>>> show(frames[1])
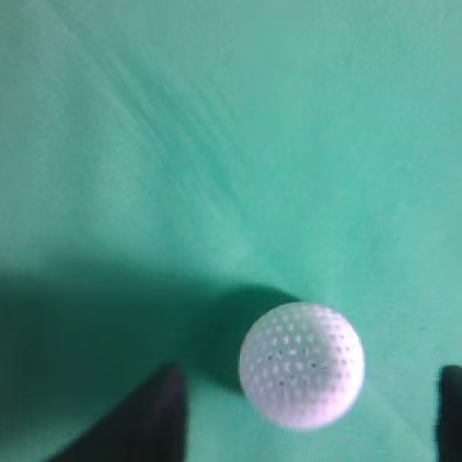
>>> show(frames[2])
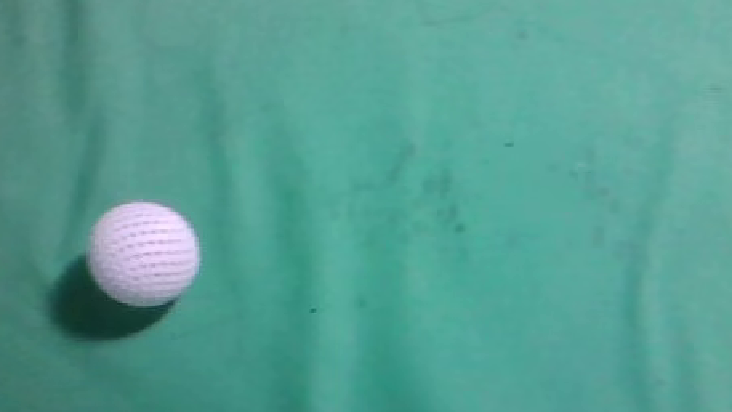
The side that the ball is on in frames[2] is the left.
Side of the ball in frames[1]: right.
